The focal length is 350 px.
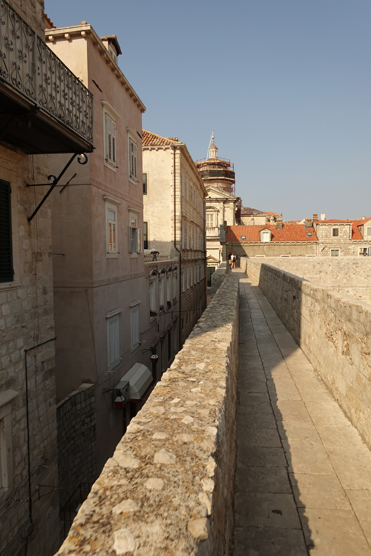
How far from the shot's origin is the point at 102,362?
1026 cm

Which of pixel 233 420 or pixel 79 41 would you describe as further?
pixel 79 41

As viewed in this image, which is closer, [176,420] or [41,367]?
[176,420]

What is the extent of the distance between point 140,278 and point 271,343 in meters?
6.72

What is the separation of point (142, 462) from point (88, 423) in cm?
816

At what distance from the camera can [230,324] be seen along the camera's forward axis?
611cm

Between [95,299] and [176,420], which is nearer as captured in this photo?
[176,420]

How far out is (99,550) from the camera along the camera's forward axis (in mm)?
1527

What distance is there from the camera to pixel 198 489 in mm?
1943

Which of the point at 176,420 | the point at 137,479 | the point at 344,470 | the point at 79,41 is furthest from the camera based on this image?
the point at 79,41

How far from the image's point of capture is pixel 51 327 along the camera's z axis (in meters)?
7.44

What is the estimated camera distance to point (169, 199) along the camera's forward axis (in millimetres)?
22547

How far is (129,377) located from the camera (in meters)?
11.8

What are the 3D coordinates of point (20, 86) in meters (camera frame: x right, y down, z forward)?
(-2.41, -2.80, 5.11)

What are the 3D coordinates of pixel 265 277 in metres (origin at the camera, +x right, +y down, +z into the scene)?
(3.96, -0.03, 17.36)

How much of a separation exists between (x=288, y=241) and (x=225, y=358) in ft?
153

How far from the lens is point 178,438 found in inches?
96.6

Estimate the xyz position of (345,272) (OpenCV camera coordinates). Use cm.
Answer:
(1242, -41, 2705)

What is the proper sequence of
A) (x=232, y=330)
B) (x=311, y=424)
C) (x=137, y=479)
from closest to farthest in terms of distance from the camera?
(x=137, y=479) < (x=311, y=424) < (x=232, y=330)

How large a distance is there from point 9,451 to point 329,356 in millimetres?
5695

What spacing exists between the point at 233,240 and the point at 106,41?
128 ft

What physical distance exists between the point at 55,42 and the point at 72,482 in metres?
11.6

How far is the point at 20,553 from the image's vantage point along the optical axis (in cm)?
610
